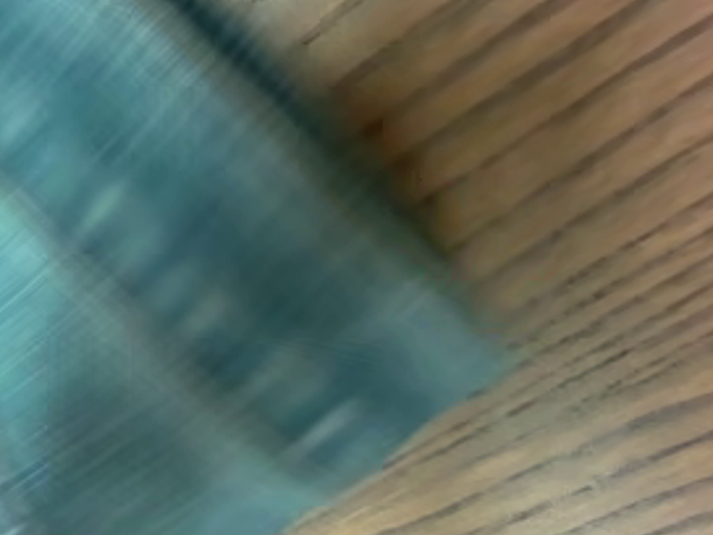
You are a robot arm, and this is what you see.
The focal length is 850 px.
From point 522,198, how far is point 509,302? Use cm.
2.2 cm

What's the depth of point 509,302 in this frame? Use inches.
7.3 in

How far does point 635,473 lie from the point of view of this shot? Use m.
0.199 m

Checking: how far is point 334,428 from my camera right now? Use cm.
19.3 cm

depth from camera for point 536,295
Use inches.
7.3 in

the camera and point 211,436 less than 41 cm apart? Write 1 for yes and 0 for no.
1

